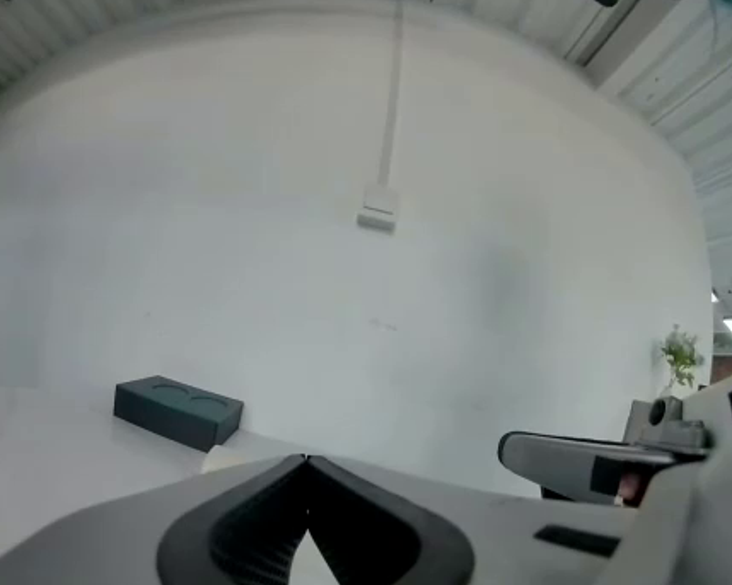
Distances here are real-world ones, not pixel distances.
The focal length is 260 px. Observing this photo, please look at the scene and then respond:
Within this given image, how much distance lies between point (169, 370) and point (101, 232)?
1.574ft

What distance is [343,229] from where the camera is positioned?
23.83 inches

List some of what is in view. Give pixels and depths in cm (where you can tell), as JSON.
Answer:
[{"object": "hair dryer", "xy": [219, 454]}, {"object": "box", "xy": [180, 411], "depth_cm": 34.2}]

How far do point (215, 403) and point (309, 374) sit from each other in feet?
0.696

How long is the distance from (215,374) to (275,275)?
269mm

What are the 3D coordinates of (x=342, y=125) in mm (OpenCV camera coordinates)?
(-48, -462, 664)

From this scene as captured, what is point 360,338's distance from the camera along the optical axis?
1.854ft

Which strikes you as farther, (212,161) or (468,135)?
(468,135)

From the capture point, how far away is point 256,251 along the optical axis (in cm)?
56.3

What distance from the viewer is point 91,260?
1.590 ft

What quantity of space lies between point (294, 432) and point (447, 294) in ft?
1.562

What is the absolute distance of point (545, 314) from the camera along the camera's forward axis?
0.660 metres

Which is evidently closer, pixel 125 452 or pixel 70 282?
pixel 125 452

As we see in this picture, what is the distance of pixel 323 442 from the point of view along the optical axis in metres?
0.507

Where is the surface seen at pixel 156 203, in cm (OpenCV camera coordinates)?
(-54.8, -26.5, 54.6)

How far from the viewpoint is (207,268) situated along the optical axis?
0.537 meters

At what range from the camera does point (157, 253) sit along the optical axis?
52.3cm
